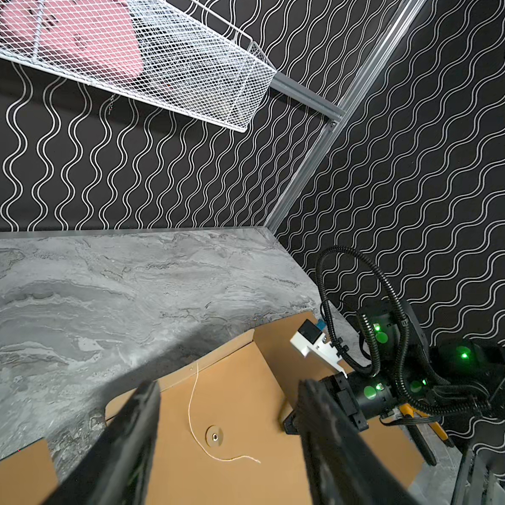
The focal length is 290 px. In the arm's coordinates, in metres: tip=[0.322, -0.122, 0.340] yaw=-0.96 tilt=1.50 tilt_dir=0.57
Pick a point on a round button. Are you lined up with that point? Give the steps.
Round button: at (213, 436)
Going straight down, the gripper lands: below the image
Gap right in the image ≈ 0.131 m
Gap up in the image ≈ 0.151 m
Image right, in the arm's axes = (cos(yaw), sin(yaw)) = (cos(-0.96), sin(-0.96)) = (0.574, -0.819)
Image up, in the arm's axes = (-sin(yaw), cos(yaw)) = (0.819, 0.574)
Move = gap right · image right + gap up · image up = 0.131 · (0.574, -0.819) + 0.151 · (0.819, 0.574) = (0.199, -0.021) m
Target = tip + move = (0.322, -0.122) + (0.199, -0.021) = (0.521, -0.143) m
Length of the move = √(0.199² + (-0.021)²) = 0.200 m
Lined up (within 0.02 m)? 0.200 ≥ 0.02, so no
